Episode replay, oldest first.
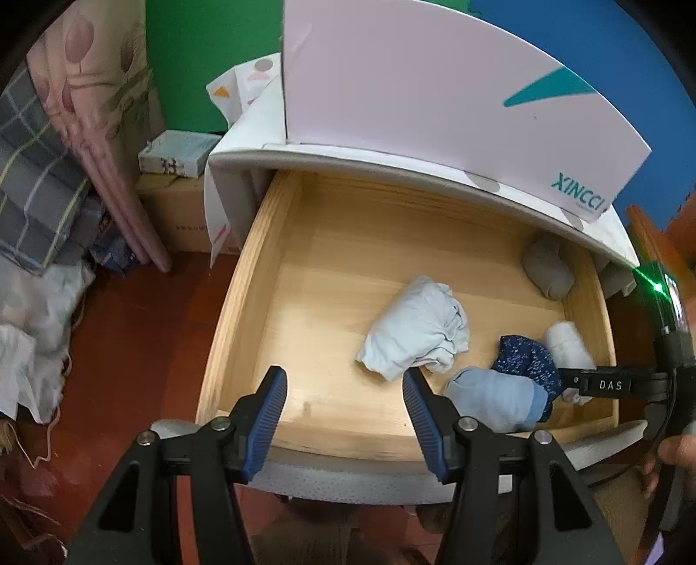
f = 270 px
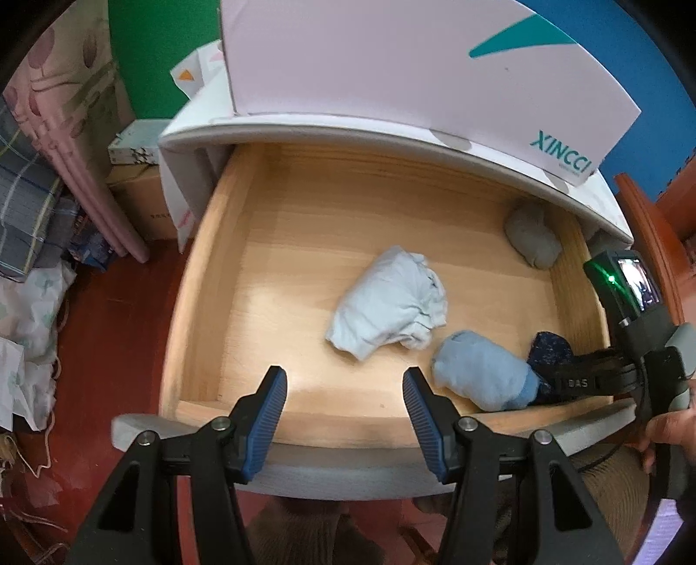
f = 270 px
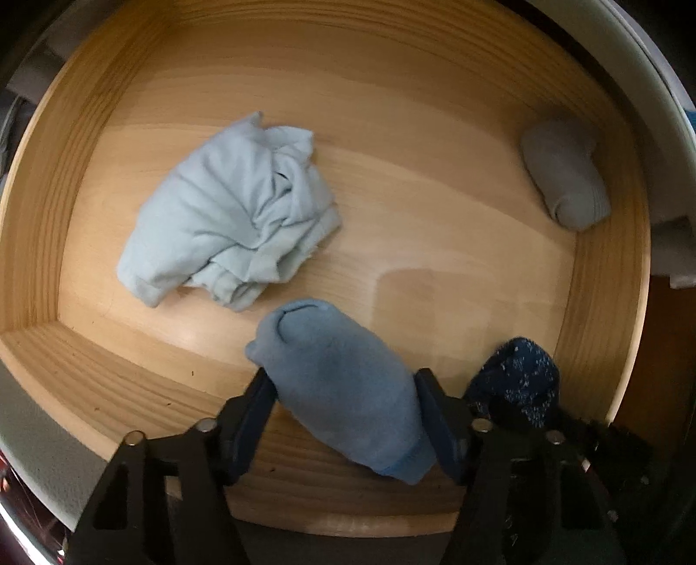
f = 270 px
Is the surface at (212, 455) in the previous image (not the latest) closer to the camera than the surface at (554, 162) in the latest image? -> yes
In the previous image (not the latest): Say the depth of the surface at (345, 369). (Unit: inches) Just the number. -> 9.4
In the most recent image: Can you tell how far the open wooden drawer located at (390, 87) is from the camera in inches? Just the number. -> 5.1
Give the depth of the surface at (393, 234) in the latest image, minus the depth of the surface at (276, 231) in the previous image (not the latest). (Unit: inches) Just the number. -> -5.5
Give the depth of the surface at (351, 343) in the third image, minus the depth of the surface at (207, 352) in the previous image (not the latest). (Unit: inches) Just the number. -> -3.5
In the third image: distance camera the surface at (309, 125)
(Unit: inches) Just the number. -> 5.1
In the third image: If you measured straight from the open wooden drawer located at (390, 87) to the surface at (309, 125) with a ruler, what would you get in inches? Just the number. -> 2.4
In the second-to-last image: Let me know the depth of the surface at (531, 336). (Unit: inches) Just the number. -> 10.6
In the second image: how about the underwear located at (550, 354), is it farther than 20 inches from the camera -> no
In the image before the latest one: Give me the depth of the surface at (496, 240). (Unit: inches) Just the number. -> 12.3
